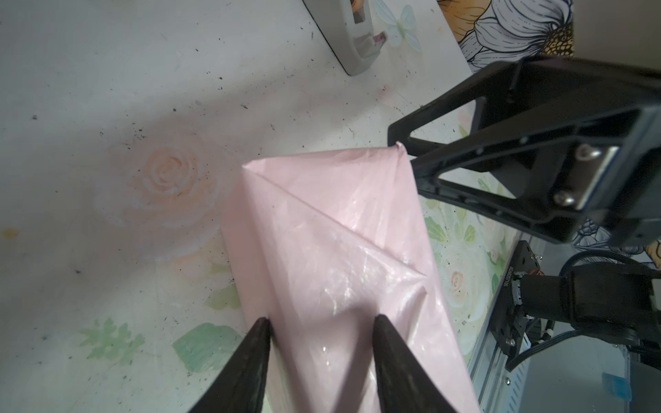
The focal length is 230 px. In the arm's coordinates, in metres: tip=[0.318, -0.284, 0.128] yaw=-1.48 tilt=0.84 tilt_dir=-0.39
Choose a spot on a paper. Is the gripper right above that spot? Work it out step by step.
Paper: at (340, 232)
Where the gripper would land: (320, 332)
Offset right in the picture ≈ 0.000 m
Offset up in the picture ≈ 0.037 m
Picture right, in the arm's axes = (cos(yaw), sin(yaw)) = (cos(-1.48), sin(-1.48)) = (0.091, -0.996)
Picture up, in the arm's axes = (-sin(yaw), cos(yaw)) = (0.996, 0.091)
Move = offset right × picture right + offset up × picture up = 0.000 × (0.091, -0.996) + 0.037 × (0.996, 0.091) = (0.037, 0.003) m
Goal = tip + move = (0.318, -0.284) + (0.037, 0.003) = (0.355, -0.281) m
Length of the move = √(0.037² + 0.003²) = 0.037 m
Lined up (within 0.02 m)? 0.037 ≥ 0.02, so no
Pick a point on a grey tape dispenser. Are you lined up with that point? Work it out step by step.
Grey tape dispenser: at (354, 35)
Where the gripper would land: (320, 332)
Offset right in the picture ≈ 0.090 m
Offset up in the picture ≈ 0.270 m
Picture right, in the arm's axes = (cos(yaw), sin(yaw)) = (cos(-1.48), sin(-1.48)) = (0.091, -0.996)
Picture up, in the arm's axes = (-sin(yaw), cos(yaw)) = (0.996, 0.091)
Move = offset right × picture right + offset up × picture up = 0.090 × (0.091, -0.996) + 0.270 × (0.996, 0.091) = (0.277, -0.065) m
Goal = tip + move = (0.318, -0.284) + (0.277, -0.065) = (0.595, -0.349) m
Length of the move = √(0.277² + (-0.065)²) = 0.285 m
Lined up (within 0.02 m)? 0.285 ≥ 0.02, so no
